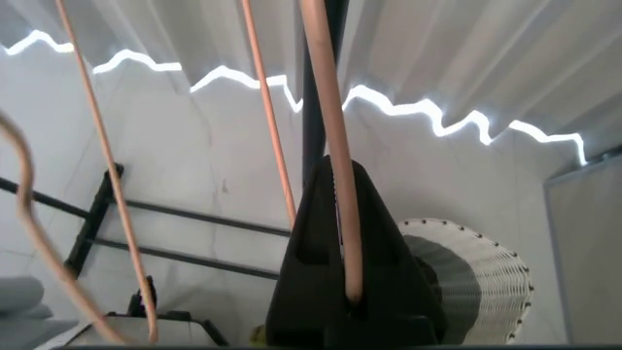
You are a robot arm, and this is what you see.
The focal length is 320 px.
Where along the depth axis is the spot at (142, 50), counting from the camera?
Depth: 124.3 cm.
I need to know which is nearer the camera, the spot at (447, 27) or the spot at (587, 228).
The spot at (447, 27), I think.
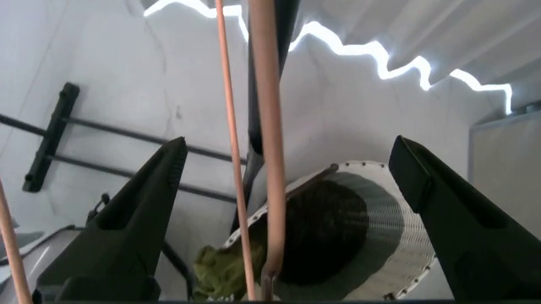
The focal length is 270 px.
Where along the depth axis is the spot at (483, 73), counting from the camera?
Depth: 111.4 cm.
